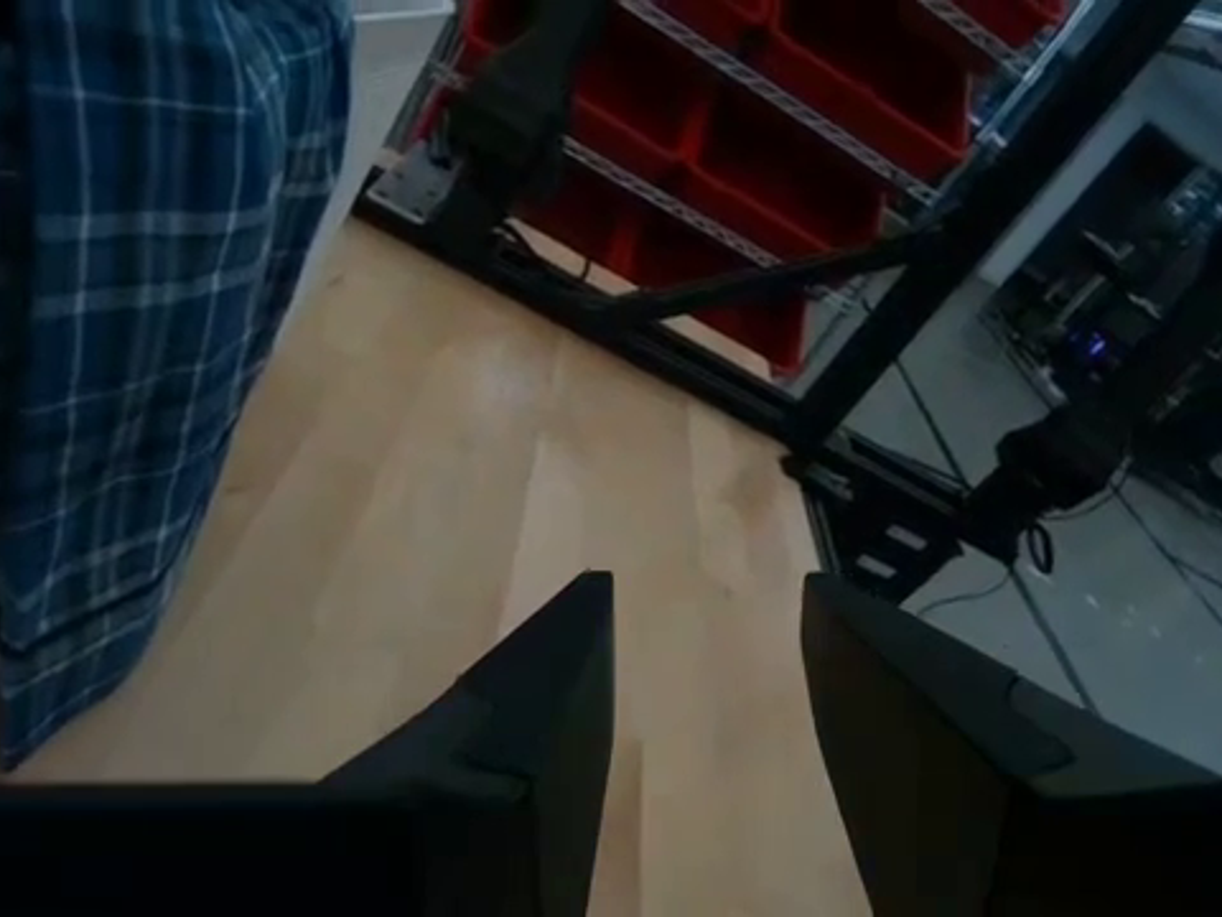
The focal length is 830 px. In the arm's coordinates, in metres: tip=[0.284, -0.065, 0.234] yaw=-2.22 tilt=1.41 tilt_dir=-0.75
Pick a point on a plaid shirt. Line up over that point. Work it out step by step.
Plaid shirt: at (72, 281)
Where the gripper would land: below the image
Error right in the image ≈ -0.126 m
Error up in the image ≈ 0.100 m
Image right, in the arm's axes = (cos(yaw), sin(yaw)) = (cos(-2.22), sin(-2.22)) = (-0.605, -0.797)
Image up, in the arm's axes = (-sin(yaw), cos(yaw)) = (0.797, -0.605)
Move = error right × image right + error up × image up = -0.126 × (-0.605, -0.797) + 0.100 × (0.797, -0.605) = (0.156, 0.040) m
New position = tip + move = (0.284, -0.065) + (0.156, 0.040) = (0.440, -0.025) m
Length of the move = √(0.156² + 0.040²) = 0.161 m
Already lined up (within 0.02 m)? 0.161 ≥ 0.02, so no
